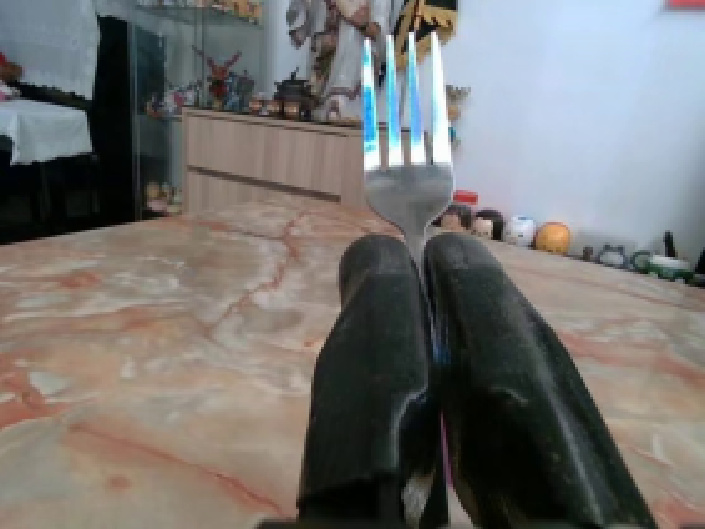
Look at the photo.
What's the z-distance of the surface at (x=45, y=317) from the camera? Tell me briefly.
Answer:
39.5 cm from the camera.
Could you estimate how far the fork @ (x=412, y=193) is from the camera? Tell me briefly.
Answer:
Estimated at 11.4 cm.
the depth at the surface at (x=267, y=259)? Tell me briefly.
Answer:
Approximately 60.8 cm.
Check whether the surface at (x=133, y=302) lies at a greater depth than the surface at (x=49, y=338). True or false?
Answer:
true
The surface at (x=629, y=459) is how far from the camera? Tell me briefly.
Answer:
Depth: 30.7 cm.
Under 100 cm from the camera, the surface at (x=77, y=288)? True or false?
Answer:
true
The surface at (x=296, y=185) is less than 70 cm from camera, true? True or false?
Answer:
false
